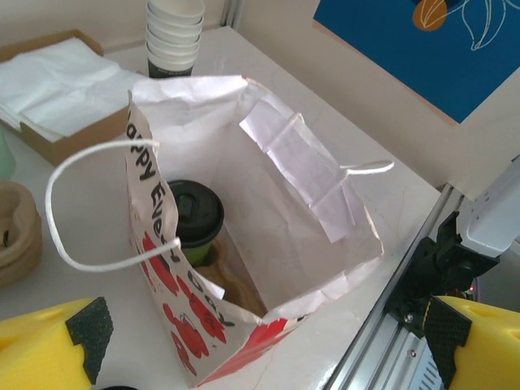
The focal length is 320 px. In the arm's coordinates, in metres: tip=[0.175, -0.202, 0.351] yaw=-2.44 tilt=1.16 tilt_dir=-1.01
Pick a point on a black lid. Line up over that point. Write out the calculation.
Black lid: at (199, 206)
Spot straight below the gripper: below the image
Offset right in the image ≈ -0.014 m
Offset up in the image ≈ 0.181 m
Image right, in the arm's axes = (cos(yaw), sin(yaw)) = (cos(-2.44), sin(-2.44)) = (-0.764, -0.645)
Image up, in the arm's axes = (-sin(yaw), cos(yaw)) = (0.645, -0.764)
Move = offset right * image right + offset up * image up = -0.014 * (-0.764, -0.645) + 0.181 * (0.645, -0.764) = (0.127, -0.129) m
Target = tip + move = (0.175, -0.202) + (0.127, -0.129) = (0.302, -0.331) m
Length of the move = sqrt(0.127^2 + (-0.129)^2) = 0.181 m
Lined up already (within 0.02 m)? 0.181 >= 0.02, so no
